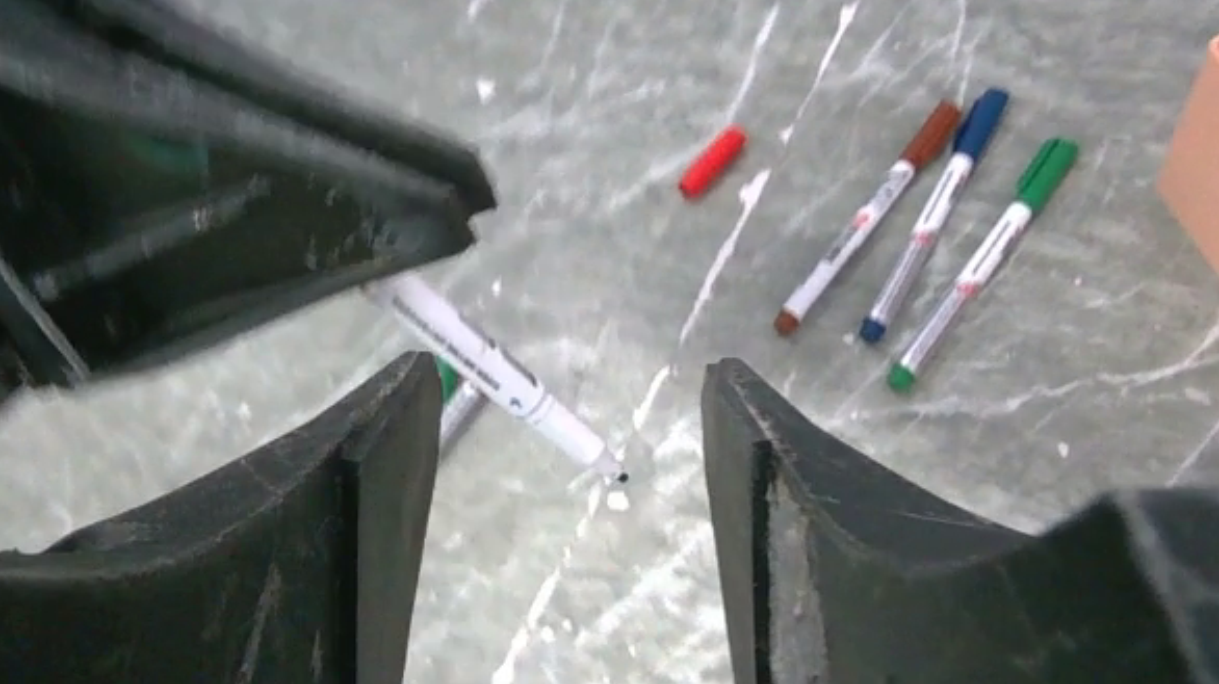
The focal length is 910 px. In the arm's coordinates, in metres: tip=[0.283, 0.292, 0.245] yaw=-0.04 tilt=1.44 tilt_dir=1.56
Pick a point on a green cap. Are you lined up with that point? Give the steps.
Green cap: pixel (1041, 177)
Where the gripper would land if lowered vertically: (761, 640)
Gap right in the image ≈ 0.142 m
Gap up in the image ≈ 0.182 m
Image right, in the arm's axes = (cos(yaw), sin(yaw)) = (cos(-0.04), sin(-0.04)) = (0.999, -0.040)
Image up, in the arm's axes = (-sin(yaw), cos(yaw)) = (0.040, 0.999)
Move = gap right * image right + gap up * image up = 0.142 * (0.999, -0.040) + 0.182 * (0.040, 0.999) = (0.149, 0.176) m
New position = tip + move = (0.283, 0.292) + (0.149, 0.176) = (0.432, 0.468) m
Length of the move = sqrt(0.149^2 + 0.176^2) = 0.231 m
Lined up (within 0.02 m)? 0.231 >= 0.02, so no
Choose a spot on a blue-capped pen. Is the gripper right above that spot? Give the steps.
Blue-capped pen: pixel (991, 104)
Where the gripper would land if lowered vertically: (761, 640)
Gap right in the image ≈ 0.130 m
Gap up in the image ≈ 0.226 m
Image right, in the arm's axes = (cos(yaw), sin(yaw)) = (cos(-0.04), sin(-0.04)) = (0.999, -0.040)
Image up, in the arm's axes = (-sin(yaw), cos(yaw)) = (0.040, 0.999)
Move = gap right * image right + gap up * image up = 0.130 * (0.999, -0.040) + 0.226 * (0.040, 0.999) = (0.139, 0.221) m
New position = tip + move = (0.283, 0.292) + (0.139, 0.221) = (0.422, 0.513) m
Length of the move = sqrt(0.139^2 + 0.221^2) = 0.261 m
Lined up (within 0.02 m)? 0.261 >= 0.02, so no
